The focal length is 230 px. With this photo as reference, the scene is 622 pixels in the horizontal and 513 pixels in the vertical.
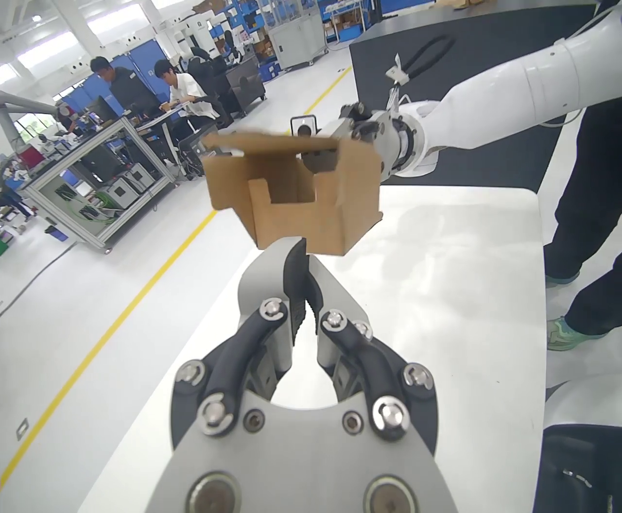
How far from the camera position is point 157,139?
8.965 feet

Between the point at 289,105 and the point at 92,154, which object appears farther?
the point at 289,105

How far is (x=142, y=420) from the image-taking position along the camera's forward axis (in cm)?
42.8

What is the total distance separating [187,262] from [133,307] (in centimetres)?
52.2

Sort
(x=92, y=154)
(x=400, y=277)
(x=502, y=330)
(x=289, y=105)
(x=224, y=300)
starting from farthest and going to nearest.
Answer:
(x=289, y=105) > (x=92, y=154) > (x=224, y=300) > (x=400, y=277) > (x=502, y=330)

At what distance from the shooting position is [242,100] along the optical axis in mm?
3765

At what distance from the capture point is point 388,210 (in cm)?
54.5

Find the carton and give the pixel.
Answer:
[292, 195]

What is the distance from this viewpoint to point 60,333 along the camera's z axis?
1853 millimetres

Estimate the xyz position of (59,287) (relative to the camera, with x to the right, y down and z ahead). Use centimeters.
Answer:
(-268.5, 31.2, 237.4)

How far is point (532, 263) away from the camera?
359 millimetres

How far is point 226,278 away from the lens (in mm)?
1586

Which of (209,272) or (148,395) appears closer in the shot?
(148,395)

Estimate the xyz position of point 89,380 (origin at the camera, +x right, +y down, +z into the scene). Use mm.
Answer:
(-1416, 806, 1431)

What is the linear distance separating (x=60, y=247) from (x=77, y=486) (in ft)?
11.049

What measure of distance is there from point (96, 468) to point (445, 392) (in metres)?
1.750

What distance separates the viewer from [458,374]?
31.1cm

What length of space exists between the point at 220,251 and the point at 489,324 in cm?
171.8
